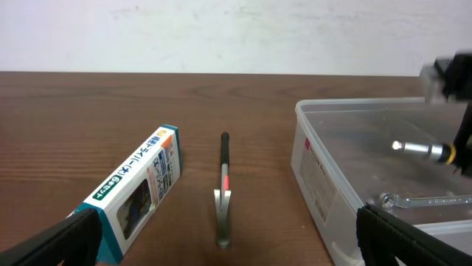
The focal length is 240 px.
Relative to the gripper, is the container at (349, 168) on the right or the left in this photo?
right
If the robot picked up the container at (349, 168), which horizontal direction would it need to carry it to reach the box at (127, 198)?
left
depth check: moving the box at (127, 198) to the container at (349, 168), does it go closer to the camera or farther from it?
farther
